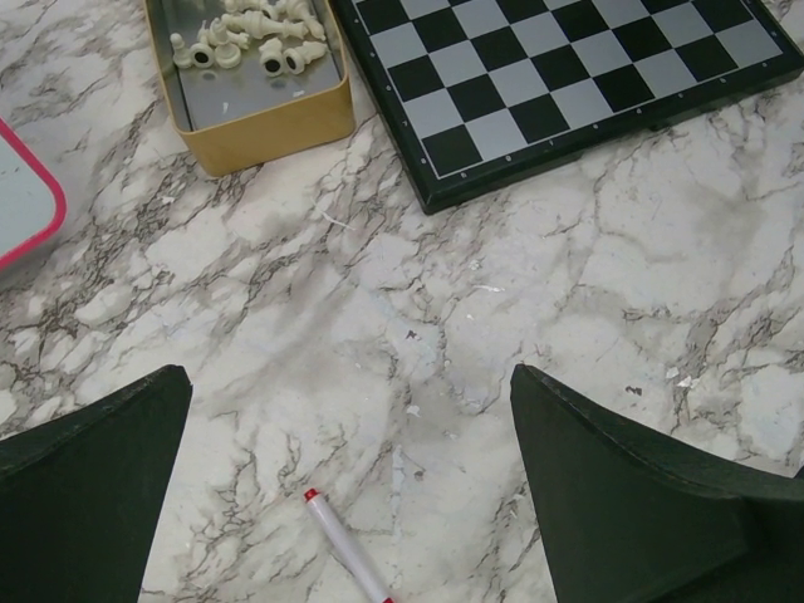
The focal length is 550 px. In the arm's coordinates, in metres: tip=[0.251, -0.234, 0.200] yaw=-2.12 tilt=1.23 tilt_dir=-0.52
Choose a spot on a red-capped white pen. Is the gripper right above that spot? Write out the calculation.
Red-capped white pen: at (352, 558)
Going straight down, the gripper lands at: (379, 447)
Error right in the picture: about -0.015 m
Error up in the picture: about -0.060 m
Picture right, in the arm's axes = (cos(yaw), sin(yaw)) = (cos(-2.12), sin(-2.12)) = (-0.522, -0.853)
Picture up, in the arm's axes = (-sin(yaw), cos(yaw)) = (0.853, -0.522)
Move = error right * picture right + error up * picture up = -0.015 * (-0.522, -0.853) + (-0.060) * (0.853, -0.522) = (-0.043, 0.044) m
Target = tip + move = (0.251, -0.234) + (-0.043, 0.044) = (0.208, -0.190) m
Distance to move = sqrt((-0.043)^2 + 0.044^2) = 0.062 m
Lined up (within 0.02 m)? 0.062 >= 0.02, so no
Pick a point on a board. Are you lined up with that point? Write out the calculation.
Board: at (511, 81)
Going straight down, the gripper lands at: (379, 447)
Error right in the picture: about 0.095 m
Error up in the picture: about 0.242 m
Picture right, in the arm's axes = (cos(yaw), sin(yaw)) = (cos(-2.12), sin(-2.12)) = (-0.522, -0.853)
Picture up, in the arm's axes = (-sin(yaw), cos(yaw)) = (0.853, -0.522)
Move = error right * picture right + error up * picture up = 0.095 * (-0.522, -0.853) + 0.242 * (0.853, -0.522) = (0.157, -0.207) m
Target = tip + move = (0.251, -0.234) + (0.157, -0.207) = (0.408, -0.441) m
Distance to move = sqrt(0.157^2 + (-0.207)^2) = 0.260 m
Lined up (within 0.02 m)? 0.260 >= 0.02, so no
